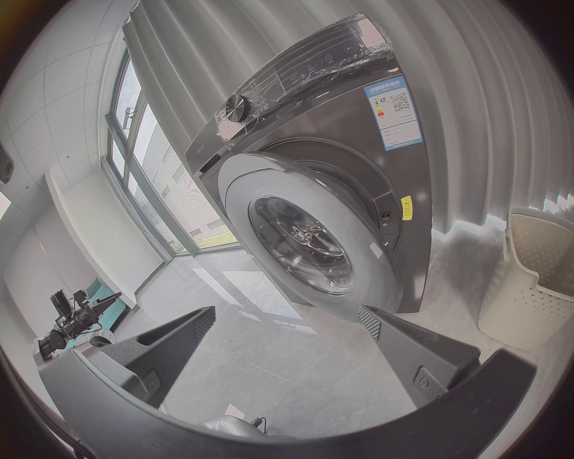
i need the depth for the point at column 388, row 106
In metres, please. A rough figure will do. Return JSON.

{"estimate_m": 0.17}

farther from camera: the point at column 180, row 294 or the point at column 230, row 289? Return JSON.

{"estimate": "point at column 180, row 294"}

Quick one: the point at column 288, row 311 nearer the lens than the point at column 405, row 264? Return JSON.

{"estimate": false}

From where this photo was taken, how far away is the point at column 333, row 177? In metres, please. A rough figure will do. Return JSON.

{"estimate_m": 0.30}

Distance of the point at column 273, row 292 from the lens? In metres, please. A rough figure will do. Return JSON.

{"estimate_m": 0.93}

